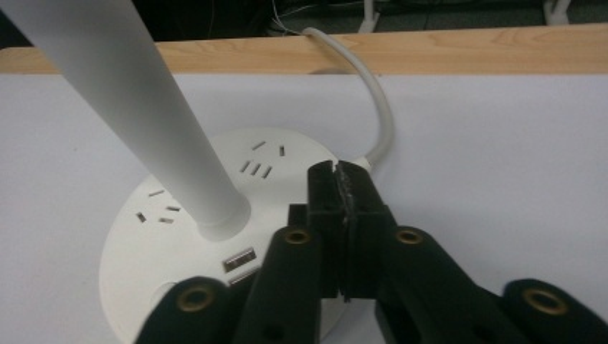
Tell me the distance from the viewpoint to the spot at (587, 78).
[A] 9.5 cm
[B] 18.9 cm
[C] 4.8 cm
[B] 18.9 cm
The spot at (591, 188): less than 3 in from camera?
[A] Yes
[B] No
[B] No
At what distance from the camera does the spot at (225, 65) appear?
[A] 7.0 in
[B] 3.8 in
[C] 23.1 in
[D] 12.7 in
[D] 12.7 in
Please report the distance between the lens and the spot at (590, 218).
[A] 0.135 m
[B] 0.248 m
[A] 0.135 m
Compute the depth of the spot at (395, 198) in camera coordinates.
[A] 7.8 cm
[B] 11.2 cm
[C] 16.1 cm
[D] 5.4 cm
[C] 16.1 cm
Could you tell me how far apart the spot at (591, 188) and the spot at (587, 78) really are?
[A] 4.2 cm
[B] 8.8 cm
[B] 8.8 cm
